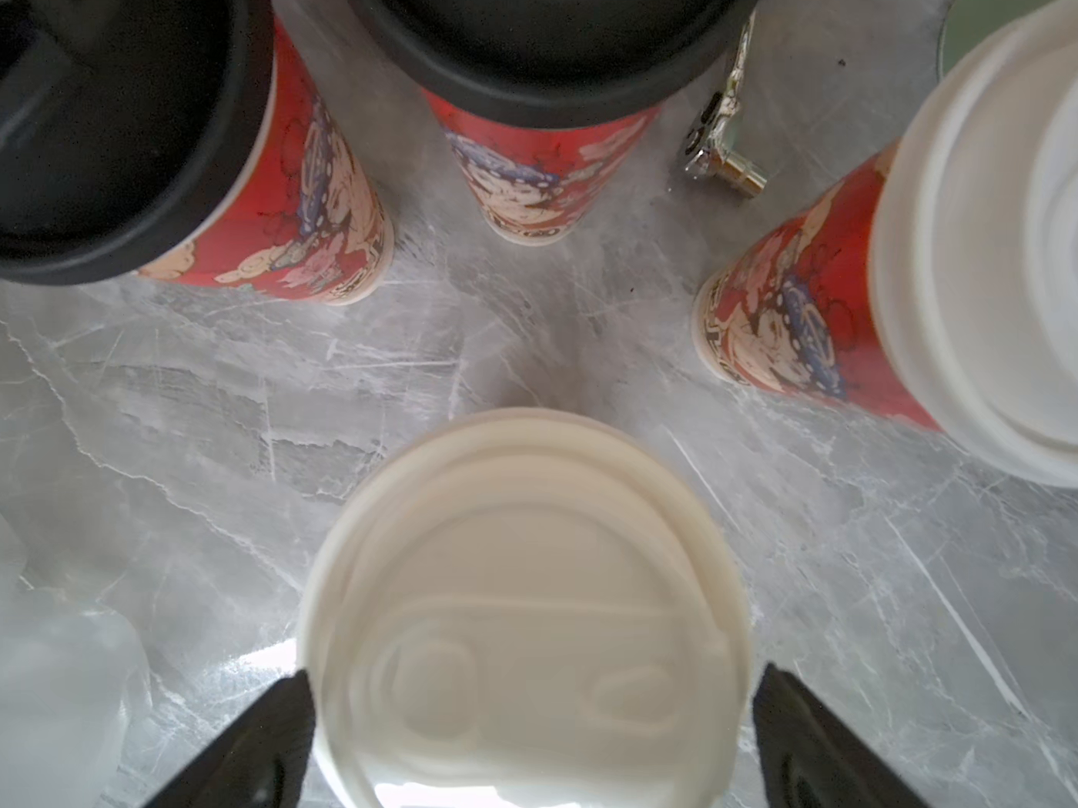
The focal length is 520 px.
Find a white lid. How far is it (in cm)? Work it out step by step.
Location: (533, 680)
Edges: (300, 641), (748, 643)
Apparent span = √((748 − 300)² + (643 − 641)²) = 448 px
Actual span ≈ 8.3 cm
Distance from the camera = focal length × actual span ÷ apparent span = 520 × 8.3 ÷ 448 = 9.6 cm
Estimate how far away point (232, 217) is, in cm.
11.5
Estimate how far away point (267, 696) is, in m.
0.09
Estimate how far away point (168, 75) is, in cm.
8.6
